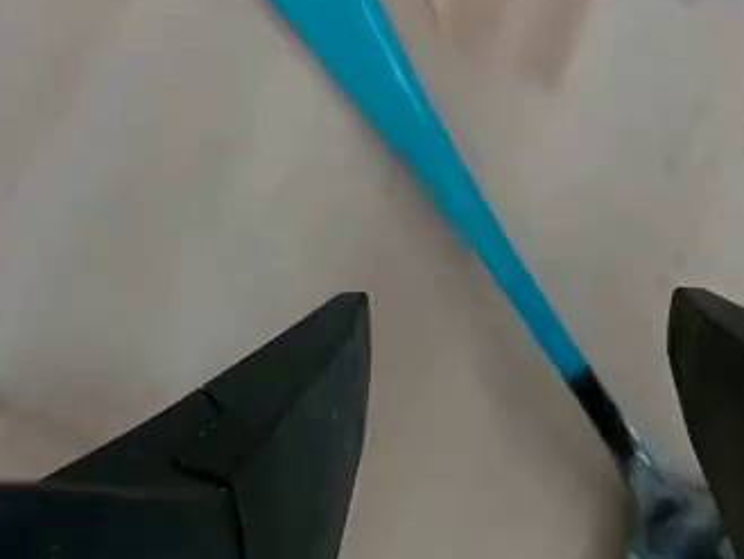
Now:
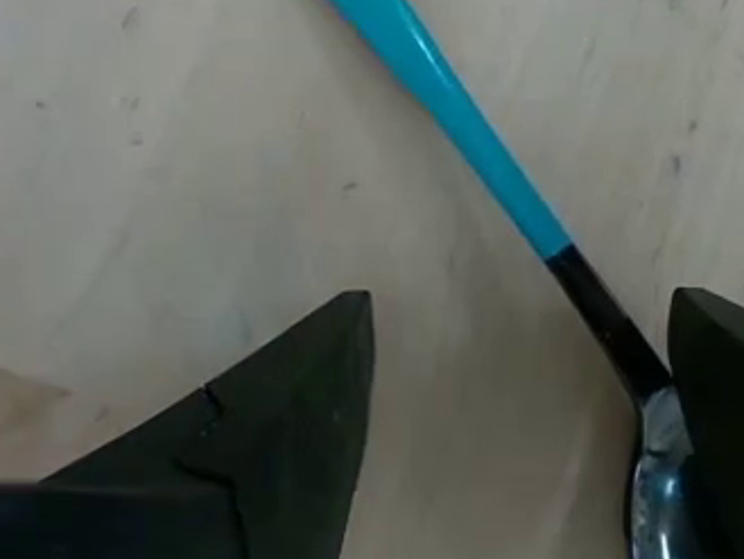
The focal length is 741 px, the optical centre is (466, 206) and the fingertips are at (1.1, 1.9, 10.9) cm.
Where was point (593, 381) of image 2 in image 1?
[591, 476]
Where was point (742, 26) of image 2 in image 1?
[727, 174]
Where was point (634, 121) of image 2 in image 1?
[633, 250]
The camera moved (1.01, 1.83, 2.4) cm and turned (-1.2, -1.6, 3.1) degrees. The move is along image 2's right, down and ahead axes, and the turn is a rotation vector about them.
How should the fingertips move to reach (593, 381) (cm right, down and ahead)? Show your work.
Match in image 1: (591, 476)
Lens distortion: small
Without the rotation = (591, 476) rotated by (1.2, 1.6, -3.1) degrees = (625, 452)
Disparity in y = 452 - 381 = 71 px
Pixels from centre = 452 - 206 = 246 px
Depth = (focal length · move down - pixels from centre · move ahead) / disparity = (741 · 1.83 - 246 · 2.4) / 71 = (1356.03 - 590.4) / 71 = 765.63 / 71 = 10.8 cm
Right of the camera = (x - centre x) · depth / focal length = (593 - 466) · 10.8 / 741 = 1.9 cm
Down from the camera = (y - centre y) · depth / focal length = (381 - 206) · 10.8 / 741 = 2.6 cm
From the fingertips = (right, down, depth) - fingertips = (1.9, 2.6, 10.8) - (1.1, 1.9, 10.9) = (0.8, 0.7, -0.1) cm
Would the fingertips close on that exact spot? yes
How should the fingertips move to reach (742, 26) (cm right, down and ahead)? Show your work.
Match in image 1: (727, 174)
Lens distortion: small
Without the rotation = (727, 174) rotated by (1.2, 1.6, -3.1) degrees = (748, 143)
Disparity in y = 143 - 26 = 117 px
Pixels from centre = 143 - 206 = -63 px
Depth = (focal length · move down - pixels from centre · move ahead) / disparity = (741 · 1.83 - (-63) · 2.4) / 117 = (1356.03 - (-151.2)) / 117 = 1507.23 / 117 = 12.9 cm
Right of the camera = (x - centre x) · depth / focal length = (742 - 466) · 12.9 / 741 = 4.8 cm
Down from the camera = (y - centre y) · depth / focal length = (26 - 206) · 12.9 / 741 = -3.1 cm
From the fingertips = (right, down, depth) - fingertips = (4.8, -3.1, 12.9) - (1.1, 1.9, 10.9) = (3.7, -5.0, 2.0) cm
Would the fingertips close on that exact spot? no
